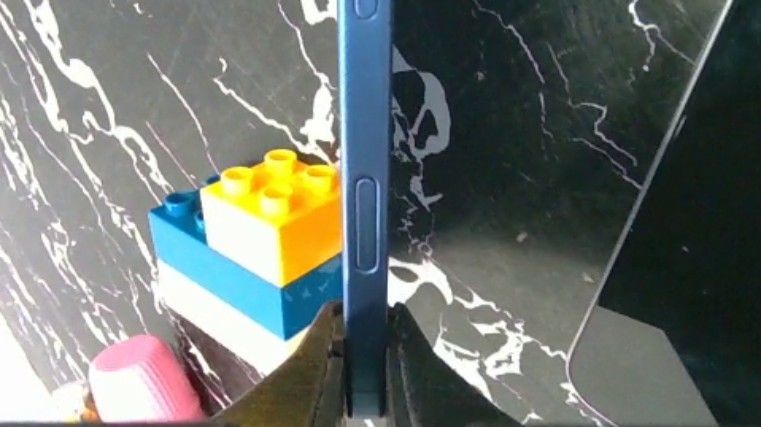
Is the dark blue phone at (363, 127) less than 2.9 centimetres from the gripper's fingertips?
no
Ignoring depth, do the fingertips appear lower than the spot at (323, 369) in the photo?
no
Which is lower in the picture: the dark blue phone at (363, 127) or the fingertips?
the fingertips
